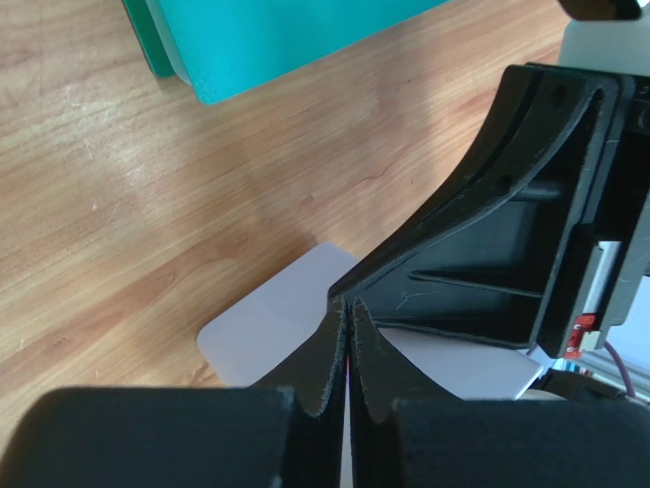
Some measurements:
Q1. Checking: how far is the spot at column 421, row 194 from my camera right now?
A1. 332 mm

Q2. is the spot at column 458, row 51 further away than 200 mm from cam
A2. yes

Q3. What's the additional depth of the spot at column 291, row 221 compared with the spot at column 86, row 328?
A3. 61 mm

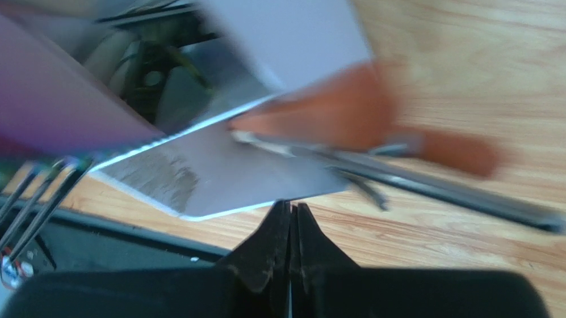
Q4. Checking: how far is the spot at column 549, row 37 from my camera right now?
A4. 143 mm

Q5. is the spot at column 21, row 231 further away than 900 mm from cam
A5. no

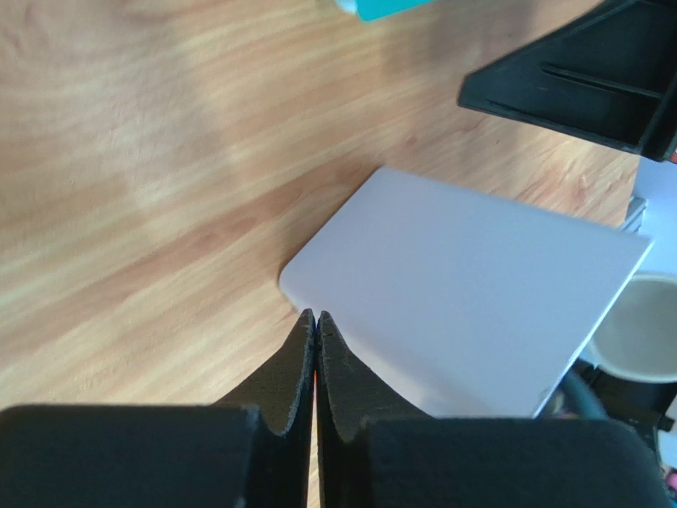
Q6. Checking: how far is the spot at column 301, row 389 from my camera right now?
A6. 85 mm

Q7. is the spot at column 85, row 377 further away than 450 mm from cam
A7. no

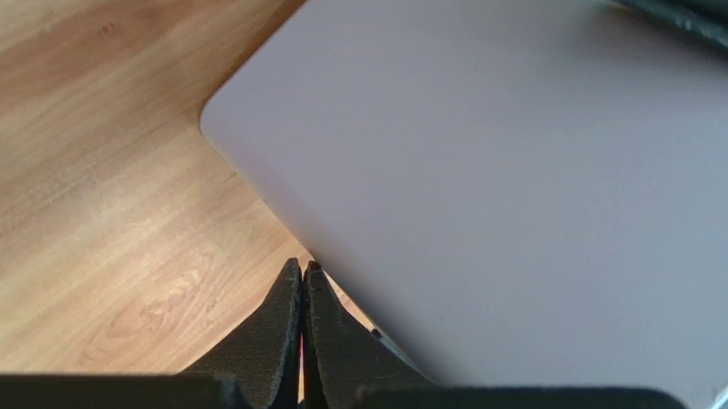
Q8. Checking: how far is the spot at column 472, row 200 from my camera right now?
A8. 127 mm

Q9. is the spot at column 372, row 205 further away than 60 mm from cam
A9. yes

